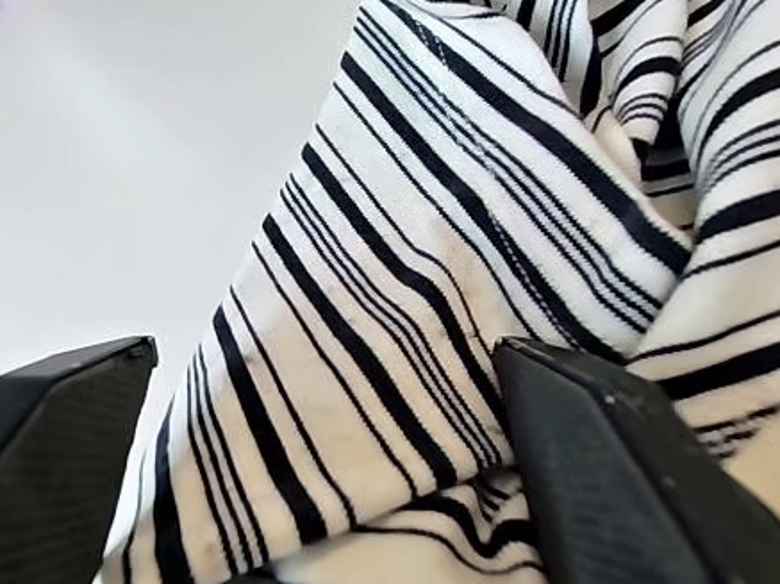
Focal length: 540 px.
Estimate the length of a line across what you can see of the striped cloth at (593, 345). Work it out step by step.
Actual size ≈ 10.5 cm
Endpoints: (270, 216), (777, 419)
Size in the image = √((777 − 270)² + (419 − 216)²) = 546 px
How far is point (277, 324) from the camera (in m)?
0.112
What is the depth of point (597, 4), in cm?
12.9
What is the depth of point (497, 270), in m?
0.102
